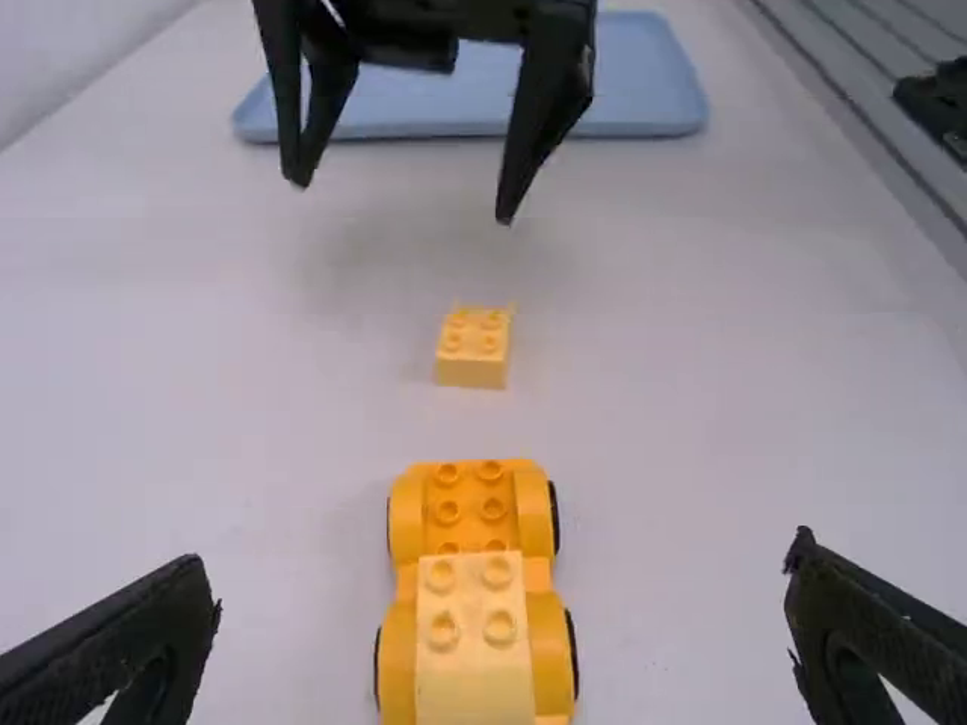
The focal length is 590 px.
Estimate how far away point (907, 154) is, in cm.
40.3
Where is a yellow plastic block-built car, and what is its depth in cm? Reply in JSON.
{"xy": [475, 638], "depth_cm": 16.5}
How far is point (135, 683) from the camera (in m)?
0.081
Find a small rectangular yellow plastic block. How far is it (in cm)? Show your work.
Pixel: (475, 336)
Endpoints: (469, 386), (476, 309)
Size in pixels = sqrt((476 - 469)**2 + (386 - 309)**2) = 77 px
Real size ~ 3.9 cm
Depth = focal length * real size / size in pixels = 590 * 3.9 / 77 = 29.9 cm
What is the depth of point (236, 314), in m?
0.322
